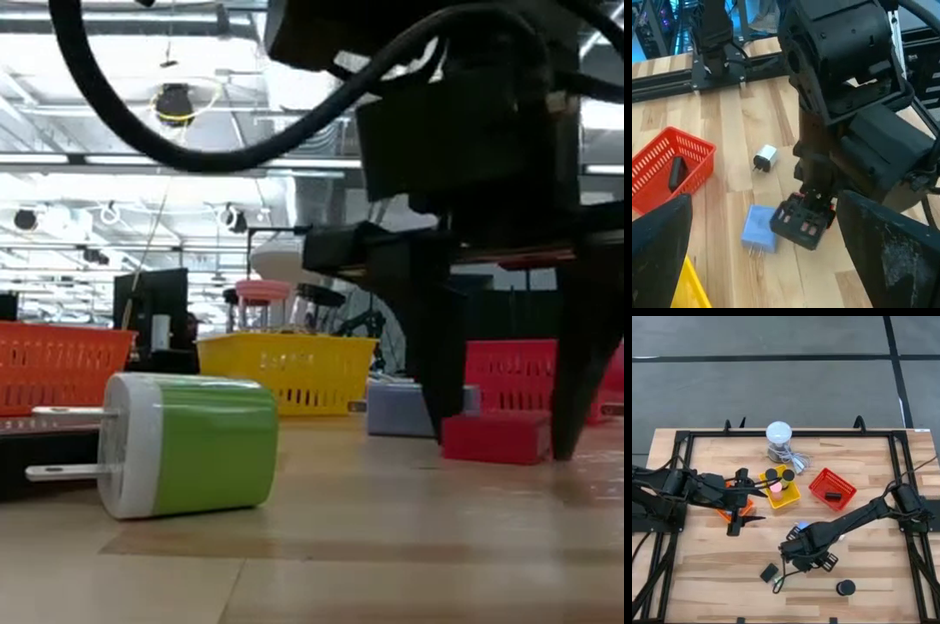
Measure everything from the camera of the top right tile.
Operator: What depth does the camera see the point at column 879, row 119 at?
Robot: 0.213 meters
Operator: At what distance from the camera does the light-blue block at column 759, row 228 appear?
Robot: 0.371 meters
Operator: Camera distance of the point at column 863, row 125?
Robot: 0.216 meters
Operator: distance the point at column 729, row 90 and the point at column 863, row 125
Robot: 0.463 meters
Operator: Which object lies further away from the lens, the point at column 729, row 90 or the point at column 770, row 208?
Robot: the point at column 729, row 90
